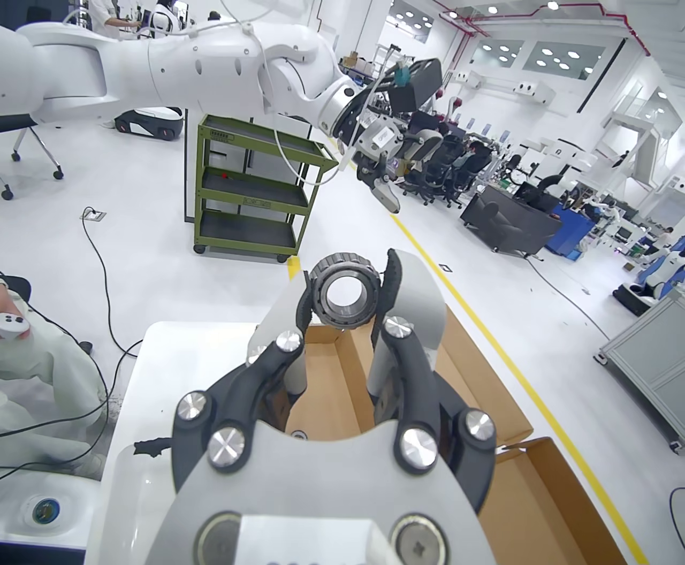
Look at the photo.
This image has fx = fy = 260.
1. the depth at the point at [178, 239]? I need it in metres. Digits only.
1.63
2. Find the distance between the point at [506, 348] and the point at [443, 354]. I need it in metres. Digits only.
1.71
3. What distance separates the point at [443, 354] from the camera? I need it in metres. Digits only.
0.57
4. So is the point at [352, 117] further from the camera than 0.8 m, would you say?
Nope.
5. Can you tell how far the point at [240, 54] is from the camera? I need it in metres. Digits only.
0.30
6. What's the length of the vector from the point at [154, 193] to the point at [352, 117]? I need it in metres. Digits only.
2.15
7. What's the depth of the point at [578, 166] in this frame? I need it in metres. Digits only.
2.48
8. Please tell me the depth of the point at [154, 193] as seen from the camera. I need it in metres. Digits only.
1.93
